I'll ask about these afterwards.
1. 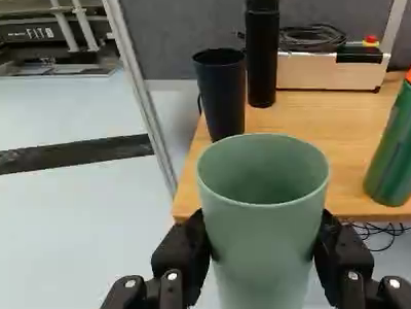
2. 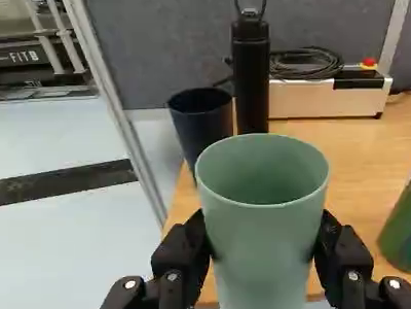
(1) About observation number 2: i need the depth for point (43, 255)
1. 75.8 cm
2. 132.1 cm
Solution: 2.
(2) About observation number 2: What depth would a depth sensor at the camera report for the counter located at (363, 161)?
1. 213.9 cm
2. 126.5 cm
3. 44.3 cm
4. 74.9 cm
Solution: 3.
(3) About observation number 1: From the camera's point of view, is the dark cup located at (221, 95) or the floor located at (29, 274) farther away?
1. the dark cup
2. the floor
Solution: 2.
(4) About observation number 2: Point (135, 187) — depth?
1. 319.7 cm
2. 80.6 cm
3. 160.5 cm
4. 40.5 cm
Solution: 3.
